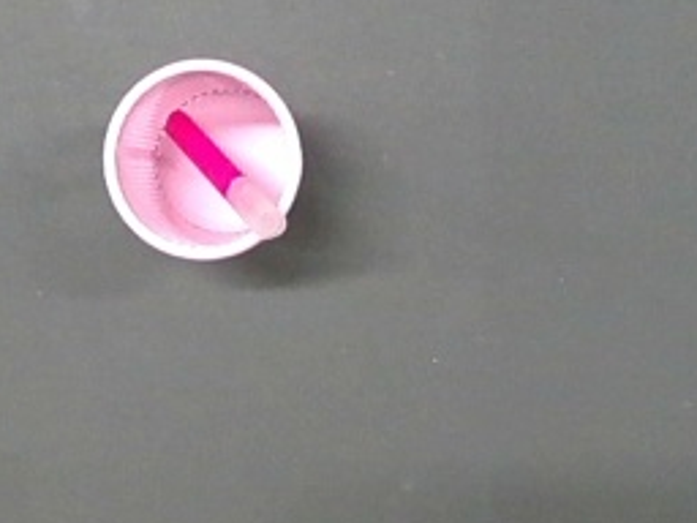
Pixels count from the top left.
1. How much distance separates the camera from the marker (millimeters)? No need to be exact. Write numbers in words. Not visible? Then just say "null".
four hundred ninety-nine millimetres
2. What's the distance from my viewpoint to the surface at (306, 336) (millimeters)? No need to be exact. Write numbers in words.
five hundred seventy-eight millimetres
